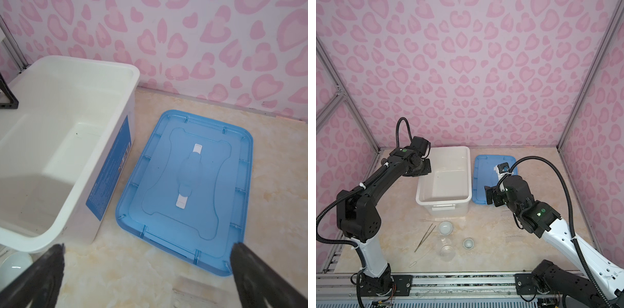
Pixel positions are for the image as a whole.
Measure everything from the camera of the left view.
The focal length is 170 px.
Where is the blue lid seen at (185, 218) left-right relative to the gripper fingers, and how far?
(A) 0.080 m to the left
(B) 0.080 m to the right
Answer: B
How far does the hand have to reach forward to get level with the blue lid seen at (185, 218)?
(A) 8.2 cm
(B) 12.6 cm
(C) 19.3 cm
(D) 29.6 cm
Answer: C
